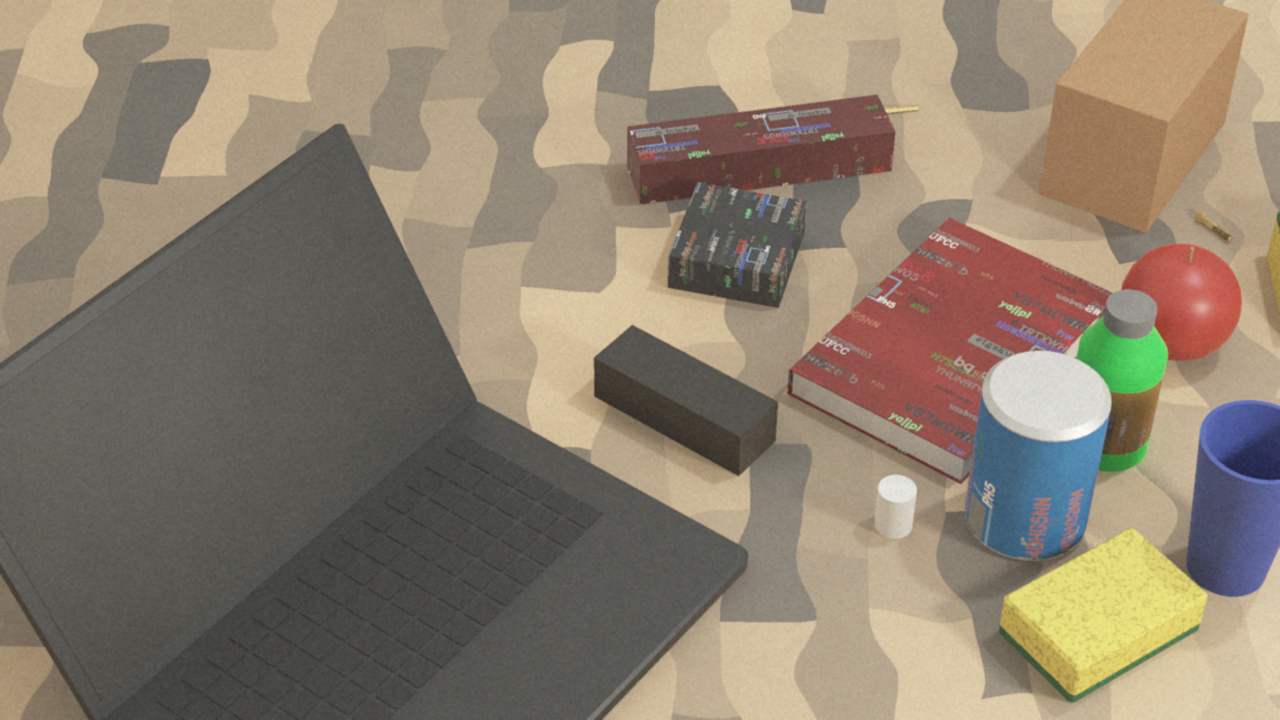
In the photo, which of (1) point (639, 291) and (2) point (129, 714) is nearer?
(2) point (129, 714)

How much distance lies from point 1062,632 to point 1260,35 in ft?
2.199

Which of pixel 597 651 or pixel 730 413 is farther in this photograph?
pixel 730 413

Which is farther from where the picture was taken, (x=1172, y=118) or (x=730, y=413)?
(x=1172, y=118)

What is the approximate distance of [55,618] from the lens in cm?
124.2

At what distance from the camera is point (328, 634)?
131.0 centimetres

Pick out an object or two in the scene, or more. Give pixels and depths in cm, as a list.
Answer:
- cup (1235, 501): 128.6 cm

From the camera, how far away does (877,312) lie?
149.7cm

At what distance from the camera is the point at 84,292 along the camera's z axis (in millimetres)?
1543

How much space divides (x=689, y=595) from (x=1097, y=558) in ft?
0.781

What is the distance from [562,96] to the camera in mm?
1705

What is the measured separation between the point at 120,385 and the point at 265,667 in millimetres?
179

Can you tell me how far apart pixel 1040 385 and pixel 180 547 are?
1.645 feet

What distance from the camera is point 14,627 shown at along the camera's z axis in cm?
132.9

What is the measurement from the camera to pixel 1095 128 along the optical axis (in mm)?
1560

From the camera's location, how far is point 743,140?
160.6cm

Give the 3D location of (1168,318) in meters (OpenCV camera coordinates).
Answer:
(0.336, -0.026, 1.451)

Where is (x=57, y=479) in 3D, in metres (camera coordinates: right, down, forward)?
(-0.316, 0.065, 1.241)
